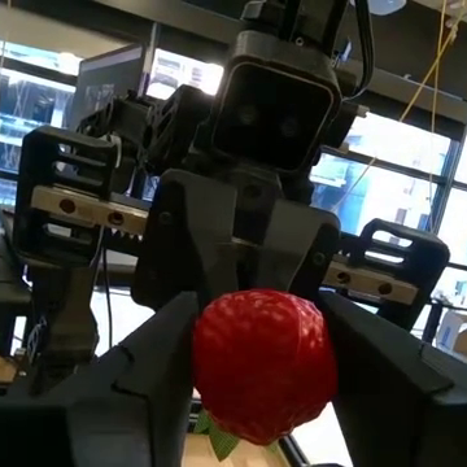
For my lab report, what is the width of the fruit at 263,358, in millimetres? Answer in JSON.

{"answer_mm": 29}

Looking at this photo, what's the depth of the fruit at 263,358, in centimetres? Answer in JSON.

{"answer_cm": 8.1}

